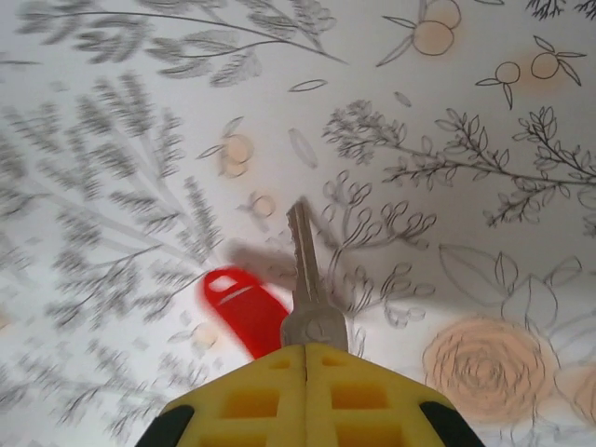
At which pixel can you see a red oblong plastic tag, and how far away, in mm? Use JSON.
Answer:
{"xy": [250, 315], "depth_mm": 127}

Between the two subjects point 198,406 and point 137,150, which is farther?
point 137,150

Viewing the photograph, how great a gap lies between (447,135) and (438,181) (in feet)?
0.044

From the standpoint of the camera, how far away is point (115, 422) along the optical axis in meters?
0.152

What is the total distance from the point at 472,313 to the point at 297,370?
67 mm

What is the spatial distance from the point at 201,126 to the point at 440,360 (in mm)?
110

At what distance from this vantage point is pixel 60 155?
0.432 feet

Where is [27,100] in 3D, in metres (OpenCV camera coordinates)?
(-0.099, -0.044, 0.130)

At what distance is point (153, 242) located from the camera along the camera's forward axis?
0.131 meters

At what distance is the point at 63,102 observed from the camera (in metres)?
0.127

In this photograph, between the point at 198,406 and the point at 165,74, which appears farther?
the point at 165,74

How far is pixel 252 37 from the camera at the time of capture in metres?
0.110

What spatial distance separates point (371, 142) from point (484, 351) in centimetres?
7.6

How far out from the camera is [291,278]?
12.3 centimetres

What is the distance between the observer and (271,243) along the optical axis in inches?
4.81

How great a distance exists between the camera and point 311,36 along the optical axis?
107 millimetres

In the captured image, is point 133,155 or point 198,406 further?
point 133,155

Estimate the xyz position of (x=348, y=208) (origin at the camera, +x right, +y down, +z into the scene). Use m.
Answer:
(0.015, -0.005, 0.115)
